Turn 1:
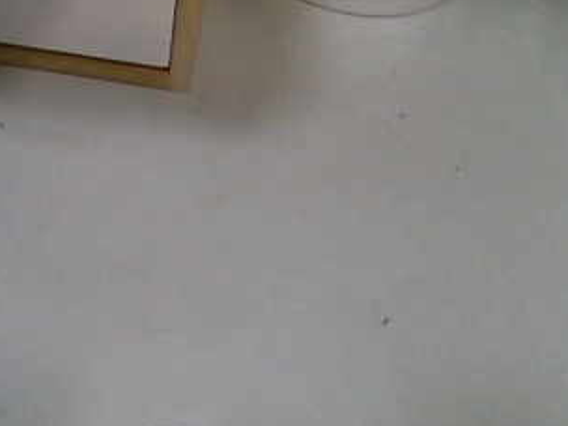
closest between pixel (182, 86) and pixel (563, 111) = Pixel (182, 86)
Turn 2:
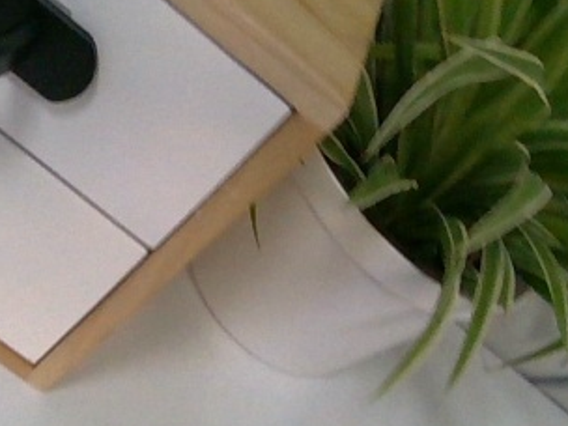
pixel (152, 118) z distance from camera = 238 mm
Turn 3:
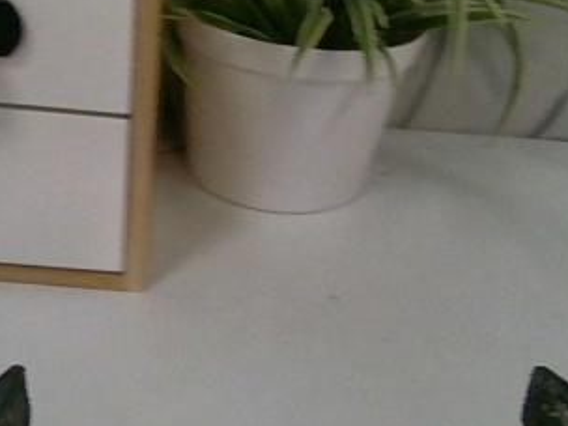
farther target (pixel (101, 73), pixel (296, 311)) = Pixel (296, 311)
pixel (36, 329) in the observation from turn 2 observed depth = 314 mm
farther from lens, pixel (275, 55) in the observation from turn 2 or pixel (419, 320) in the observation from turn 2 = Pixel (419, 320) in the observation from turn 2
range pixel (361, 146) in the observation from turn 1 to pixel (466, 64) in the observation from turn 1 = 120 mm
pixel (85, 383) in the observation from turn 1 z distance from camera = 274 mm
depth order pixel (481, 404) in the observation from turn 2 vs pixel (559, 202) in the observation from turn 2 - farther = Pixel (481, 404) in the observation from turn 2
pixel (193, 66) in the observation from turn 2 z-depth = 226 mm
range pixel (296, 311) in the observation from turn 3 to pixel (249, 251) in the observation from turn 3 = 65 mm
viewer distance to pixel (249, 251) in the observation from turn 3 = 505 mm
